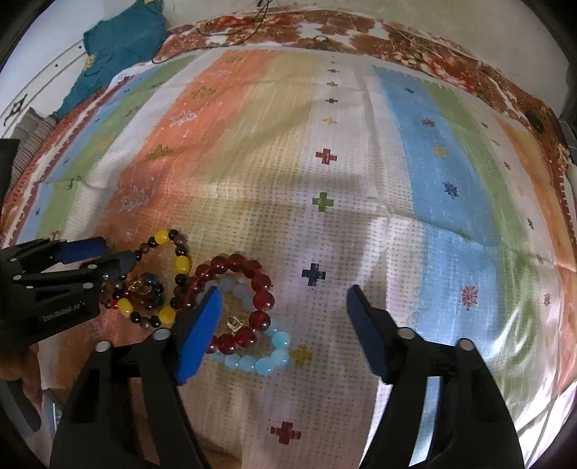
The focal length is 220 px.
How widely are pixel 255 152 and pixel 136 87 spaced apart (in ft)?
1.334

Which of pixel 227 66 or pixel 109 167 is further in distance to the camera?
pixel 227 66

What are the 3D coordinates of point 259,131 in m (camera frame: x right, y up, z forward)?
(-0.030, 0.111, 0.216)

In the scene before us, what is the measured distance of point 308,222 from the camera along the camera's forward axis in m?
0.166

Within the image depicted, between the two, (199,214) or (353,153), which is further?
(353,153)

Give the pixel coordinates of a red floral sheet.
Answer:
(396,40)

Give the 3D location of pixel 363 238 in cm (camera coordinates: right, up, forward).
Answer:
(5.5, -0.2, 15.6)

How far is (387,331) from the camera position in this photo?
7.6cm

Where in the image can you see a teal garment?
(119,47)

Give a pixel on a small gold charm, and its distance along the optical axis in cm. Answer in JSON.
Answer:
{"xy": [234, 321], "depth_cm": 13.8}

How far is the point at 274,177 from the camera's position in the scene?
18.4 centimetres

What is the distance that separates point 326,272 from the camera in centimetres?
15.0

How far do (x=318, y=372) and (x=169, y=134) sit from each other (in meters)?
0.289

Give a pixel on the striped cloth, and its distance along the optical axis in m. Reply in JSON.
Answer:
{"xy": [361, 180], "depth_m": 0.182}

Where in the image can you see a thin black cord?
(245,39)

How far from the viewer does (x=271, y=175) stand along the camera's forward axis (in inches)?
7.29

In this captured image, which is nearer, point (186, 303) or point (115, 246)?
point (186, 303)

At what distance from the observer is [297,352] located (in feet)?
0.421

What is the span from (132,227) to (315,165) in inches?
7.11

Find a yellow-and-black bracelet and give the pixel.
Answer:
(169,277)

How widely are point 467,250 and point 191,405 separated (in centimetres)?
25.6

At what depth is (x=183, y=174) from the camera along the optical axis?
19.4 centimetres

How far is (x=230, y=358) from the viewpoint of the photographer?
126 mm
